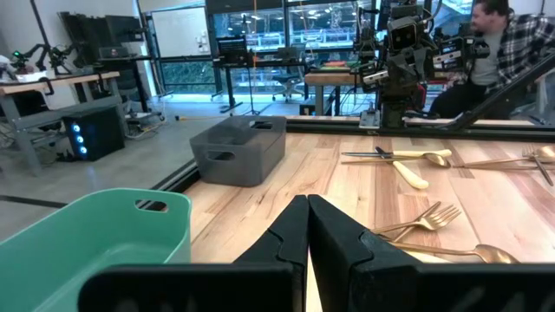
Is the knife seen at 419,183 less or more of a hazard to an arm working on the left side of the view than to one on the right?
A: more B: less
B
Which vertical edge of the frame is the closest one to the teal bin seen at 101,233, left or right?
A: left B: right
A
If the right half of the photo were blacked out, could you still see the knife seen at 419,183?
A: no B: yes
A
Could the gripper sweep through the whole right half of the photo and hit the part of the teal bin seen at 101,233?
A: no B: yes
A
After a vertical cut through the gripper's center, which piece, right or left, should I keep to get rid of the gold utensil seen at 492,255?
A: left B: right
A
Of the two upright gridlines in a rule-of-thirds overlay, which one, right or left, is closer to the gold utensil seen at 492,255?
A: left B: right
B
